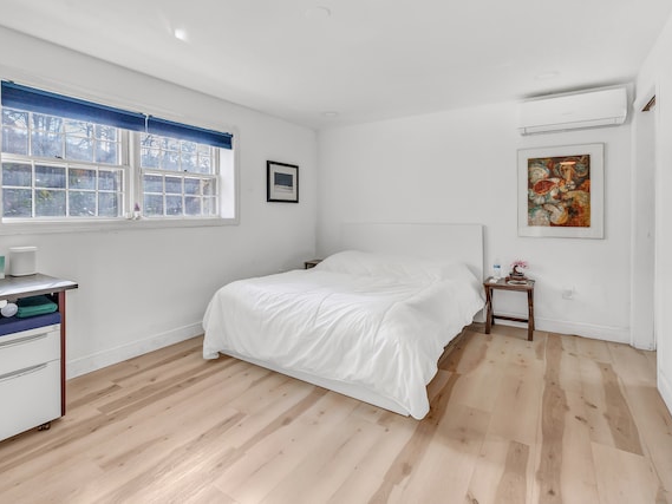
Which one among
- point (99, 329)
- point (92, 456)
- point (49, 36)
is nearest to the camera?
point (92, 456)

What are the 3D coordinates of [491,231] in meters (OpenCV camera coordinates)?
(1.64, -0.21, 3.98)

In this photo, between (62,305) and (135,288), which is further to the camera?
(135,288)

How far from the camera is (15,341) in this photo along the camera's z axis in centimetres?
198

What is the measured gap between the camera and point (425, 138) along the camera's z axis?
4.31 meters

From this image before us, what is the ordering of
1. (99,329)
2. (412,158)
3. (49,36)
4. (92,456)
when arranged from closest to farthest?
1. (92,456)
2. (49,36)
3. (99,329)
4. (412,158)

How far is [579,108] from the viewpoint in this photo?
11.1ft

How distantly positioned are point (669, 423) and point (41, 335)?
353cm

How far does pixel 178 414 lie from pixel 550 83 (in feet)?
12.8

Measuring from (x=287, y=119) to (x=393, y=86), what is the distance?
1.59m

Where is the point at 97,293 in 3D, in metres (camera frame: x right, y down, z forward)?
(-1.83, 0.32, 2.90)

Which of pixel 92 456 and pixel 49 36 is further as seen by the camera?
pixel 49 36

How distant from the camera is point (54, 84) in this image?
2.60 metres

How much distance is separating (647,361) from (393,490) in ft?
8.58

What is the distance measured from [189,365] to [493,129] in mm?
3659

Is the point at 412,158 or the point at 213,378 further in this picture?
the point at 412,158

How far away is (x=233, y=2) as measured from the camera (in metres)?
2.10

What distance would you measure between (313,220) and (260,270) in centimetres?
118

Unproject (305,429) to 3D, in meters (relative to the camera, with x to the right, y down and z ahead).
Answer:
(-0.17, 1.00, 2.14)

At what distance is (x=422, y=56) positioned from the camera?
2770mm

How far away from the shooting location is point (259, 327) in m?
2.83

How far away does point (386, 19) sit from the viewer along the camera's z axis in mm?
2274

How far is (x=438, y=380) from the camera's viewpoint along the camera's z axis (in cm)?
274
